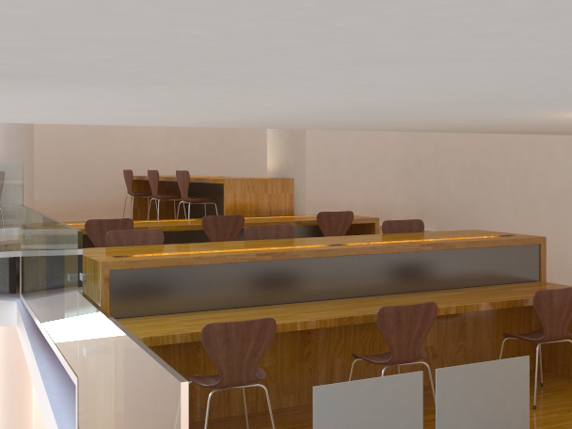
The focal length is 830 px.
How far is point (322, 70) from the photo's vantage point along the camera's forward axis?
1.08 meters

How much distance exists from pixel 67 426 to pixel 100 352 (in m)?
1.17

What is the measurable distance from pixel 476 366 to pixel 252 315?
1669 millimetres

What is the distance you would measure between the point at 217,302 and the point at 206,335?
2.90ft

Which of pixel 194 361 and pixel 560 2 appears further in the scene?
pixel 194 361

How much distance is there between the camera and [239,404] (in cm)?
484

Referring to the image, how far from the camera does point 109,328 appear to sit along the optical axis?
3.62 meters

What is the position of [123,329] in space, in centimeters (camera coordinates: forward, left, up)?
(340, 65, -46)

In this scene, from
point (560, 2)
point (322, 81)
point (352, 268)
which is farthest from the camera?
point (352, 268)

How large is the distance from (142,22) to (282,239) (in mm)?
5056

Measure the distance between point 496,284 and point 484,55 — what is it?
5.00 meters

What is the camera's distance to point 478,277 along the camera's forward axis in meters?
5.66

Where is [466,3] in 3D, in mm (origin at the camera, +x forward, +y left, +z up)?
(633, -139, 163)

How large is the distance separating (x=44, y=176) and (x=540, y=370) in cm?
751

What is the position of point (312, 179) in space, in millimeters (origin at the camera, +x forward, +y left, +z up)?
(11842, -382, 504)

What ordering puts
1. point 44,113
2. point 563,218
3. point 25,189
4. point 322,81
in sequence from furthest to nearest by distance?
point 25,189 > point 563,218 > point 44,113 > point 322,81

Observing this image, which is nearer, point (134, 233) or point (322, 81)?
point (322, 81)

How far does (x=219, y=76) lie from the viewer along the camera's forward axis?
3.82 ft

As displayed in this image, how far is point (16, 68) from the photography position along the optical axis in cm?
106

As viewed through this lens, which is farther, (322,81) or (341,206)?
(341,206)

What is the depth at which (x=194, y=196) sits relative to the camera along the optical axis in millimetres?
10993

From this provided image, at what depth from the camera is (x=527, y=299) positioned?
516 centimetres

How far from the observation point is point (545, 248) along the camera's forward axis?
19.4ft
